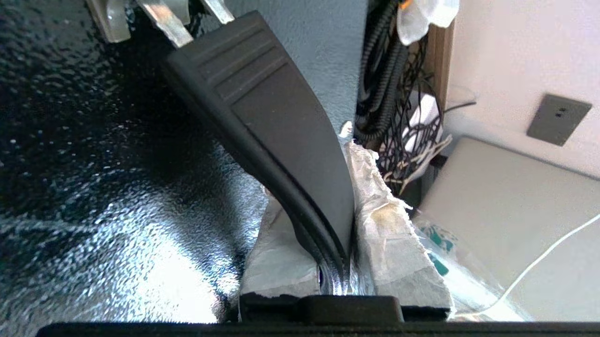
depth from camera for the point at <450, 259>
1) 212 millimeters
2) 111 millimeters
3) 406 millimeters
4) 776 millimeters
4
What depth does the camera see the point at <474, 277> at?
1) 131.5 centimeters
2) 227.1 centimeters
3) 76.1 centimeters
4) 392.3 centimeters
3
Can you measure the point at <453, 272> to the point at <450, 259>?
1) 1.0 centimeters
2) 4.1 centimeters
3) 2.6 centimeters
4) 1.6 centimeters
2
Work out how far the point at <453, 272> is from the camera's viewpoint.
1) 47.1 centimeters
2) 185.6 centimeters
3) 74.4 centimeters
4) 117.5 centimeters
3
